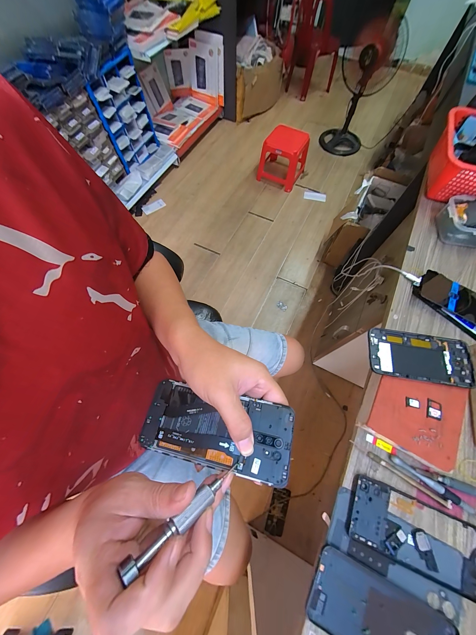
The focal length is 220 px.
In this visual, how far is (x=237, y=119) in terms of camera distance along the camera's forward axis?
1853 millimetres

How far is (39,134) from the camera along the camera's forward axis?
0.556ft

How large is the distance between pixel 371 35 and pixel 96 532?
252.7cm

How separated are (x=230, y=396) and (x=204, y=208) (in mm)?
1566

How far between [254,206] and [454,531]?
5.230ft

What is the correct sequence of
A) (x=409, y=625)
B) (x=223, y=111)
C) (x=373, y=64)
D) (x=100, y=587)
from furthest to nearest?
(x=223, y=111) > (x=373, y=64) > (x=409, y=625) > (x=100, y=587)

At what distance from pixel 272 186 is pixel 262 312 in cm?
94.6

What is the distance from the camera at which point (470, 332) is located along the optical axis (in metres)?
0.394

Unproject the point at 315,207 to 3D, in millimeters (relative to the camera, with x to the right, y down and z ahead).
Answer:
(526, -747, 1498)

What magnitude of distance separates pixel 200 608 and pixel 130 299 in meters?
1.203

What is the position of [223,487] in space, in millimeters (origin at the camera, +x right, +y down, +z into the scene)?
(-13, 157, 203)

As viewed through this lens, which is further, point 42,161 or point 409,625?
point 409,625

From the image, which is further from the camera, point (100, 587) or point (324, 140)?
point (324, 140)

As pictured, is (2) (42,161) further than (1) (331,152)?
No

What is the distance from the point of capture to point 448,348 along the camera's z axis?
345mm

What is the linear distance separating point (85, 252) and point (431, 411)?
46.7cm

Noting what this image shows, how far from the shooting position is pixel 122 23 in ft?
3.651

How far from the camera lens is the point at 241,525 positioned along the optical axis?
51.1 cm

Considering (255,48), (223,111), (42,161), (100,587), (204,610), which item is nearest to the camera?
(100,587)

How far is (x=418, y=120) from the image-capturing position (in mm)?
1239

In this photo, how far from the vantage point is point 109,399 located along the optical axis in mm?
261

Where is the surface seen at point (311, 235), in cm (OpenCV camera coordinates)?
(45.8, -51.3, 138.3)

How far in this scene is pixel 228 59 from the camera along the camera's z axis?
63.61 inches
